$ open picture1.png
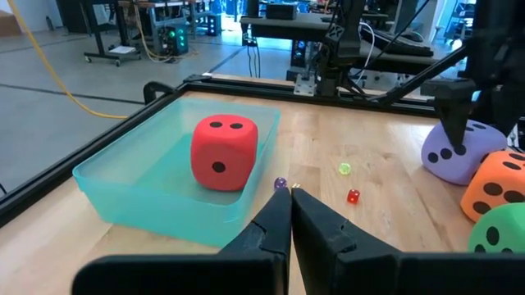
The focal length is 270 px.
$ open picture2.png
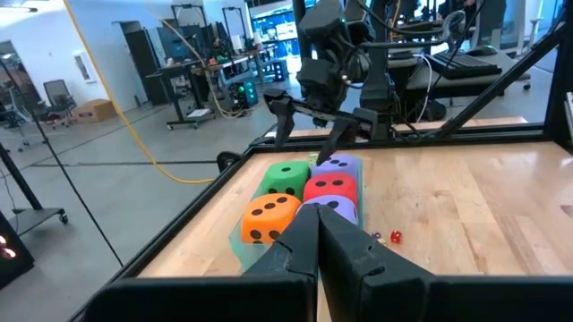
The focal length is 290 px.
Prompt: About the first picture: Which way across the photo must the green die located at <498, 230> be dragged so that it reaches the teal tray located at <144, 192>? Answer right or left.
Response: Left.

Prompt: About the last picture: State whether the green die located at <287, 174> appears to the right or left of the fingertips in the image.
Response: Left.

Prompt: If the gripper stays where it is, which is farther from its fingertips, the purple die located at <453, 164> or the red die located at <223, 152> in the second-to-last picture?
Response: The purple die.

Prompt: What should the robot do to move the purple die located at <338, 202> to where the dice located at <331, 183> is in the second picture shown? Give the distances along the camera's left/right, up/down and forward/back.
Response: Left by 0.0 inches; up by 0.8 inches; forward by 2.6 inches.

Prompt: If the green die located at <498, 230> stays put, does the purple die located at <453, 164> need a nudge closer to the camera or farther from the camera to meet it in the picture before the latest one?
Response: Closer.

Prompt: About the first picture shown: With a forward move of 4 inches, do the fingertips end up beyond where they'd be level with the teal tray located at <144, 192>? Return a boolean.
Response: False

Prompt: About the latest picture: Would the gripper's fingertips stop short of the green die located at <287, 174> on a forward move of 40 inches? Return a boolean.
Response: False

